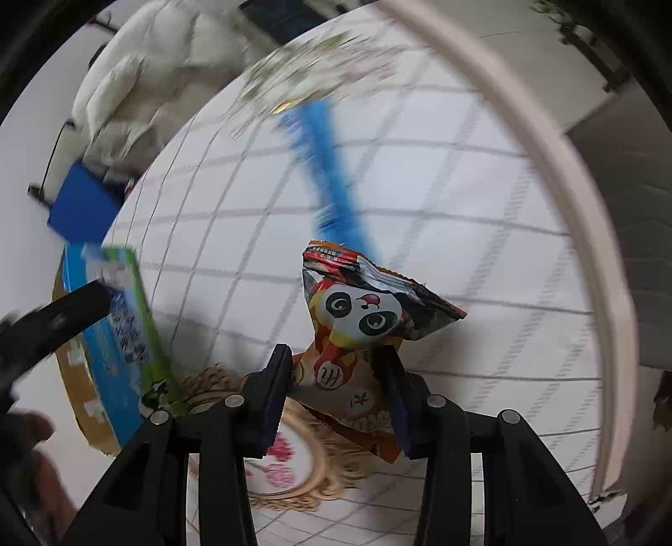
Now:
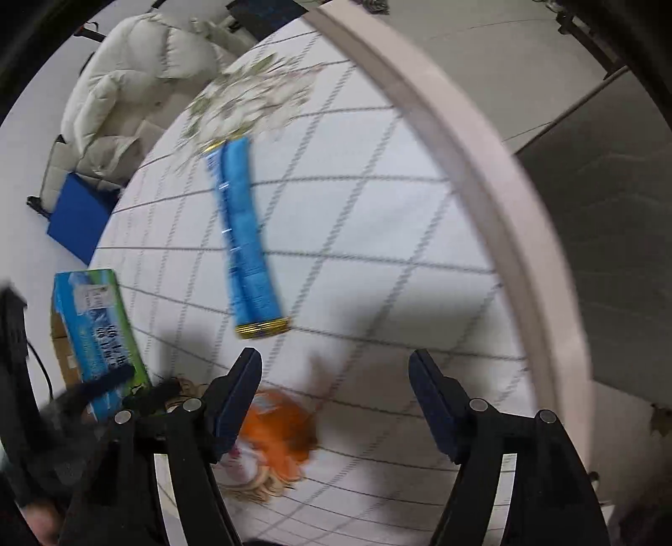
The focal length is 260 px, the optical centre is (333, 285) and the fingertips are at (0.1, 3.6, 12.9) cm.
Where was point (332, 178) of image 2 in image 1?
[425, 144]
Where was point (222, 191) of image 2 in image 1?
[305, 147]
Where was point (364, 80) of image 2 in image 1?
[446, 64]
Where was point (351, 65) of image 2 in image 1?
[432, 50]
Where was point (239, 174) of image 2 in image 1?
[325, 131]
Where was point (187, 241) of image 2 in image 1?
[245, 205]
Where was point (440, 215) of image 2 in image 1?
[526, 184]
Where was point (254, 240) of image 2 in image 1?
[345, 197]
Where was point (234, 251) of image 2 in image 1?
[332, 204]
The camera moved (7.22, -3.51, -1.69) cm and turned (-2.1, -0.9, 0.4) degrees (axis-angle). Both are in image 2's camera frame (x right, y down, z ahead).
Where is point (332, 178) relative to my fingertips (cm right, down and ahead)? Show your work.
In image 1: (425, 144)
Lens distortion: too large to triangulate
Depth by eye ≈ 17.4 cm
Right of the camera ≈ -0.1 cm
Down from the camera ≈ -7.6 cm
From the fingertips = (right, down, depth) - fingertips = (-0.1, -7.6, 17.4) - (0.1, 3.6, 12.9) = (-0.2, -11.2, 4.5) cm
Between the fingers? no
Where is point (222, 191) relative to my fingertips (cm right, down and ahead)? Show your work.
In image 1: (305, 147)
Lens distortion: too large to triangulate
Depth by eye ≈ 18.9 cm
Right of the camera ≈ -9.1 cm
Down from the camera ≈ -7.7 cm
From the fingertips = (right, down, depth) - fingertips = (-9.1, -7.7, 18.9) - (0.1, 3.6, 12.9) = (-9.2, -11.3, 6.0) cm
Between the fingers? no
